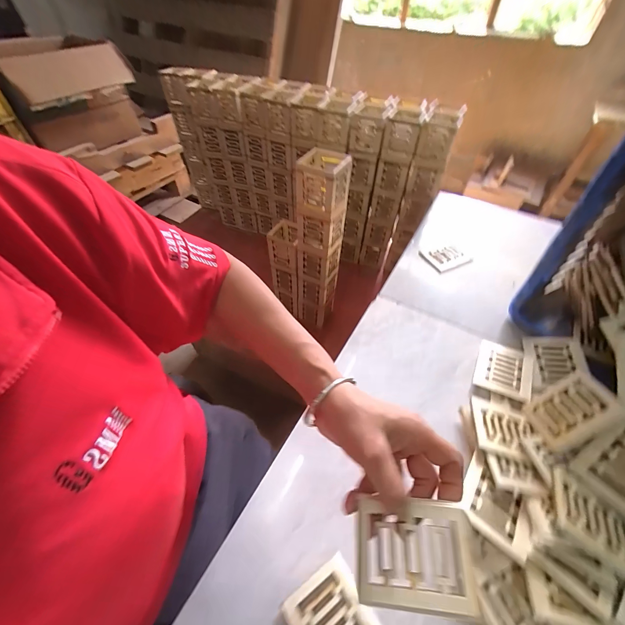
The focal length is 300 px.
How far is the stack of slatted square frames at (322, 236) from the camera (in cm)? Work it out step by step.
Edge pixels: (327, 149), (305, 325)
True size ≈ 37.7 cm
Size in the image = √((327 − 305)² + (325 − 149)²) = 177 px
Distance = focal length × true size ÷ size in the image = 300 × 37.7 ÷ 177 = 63.9 cm
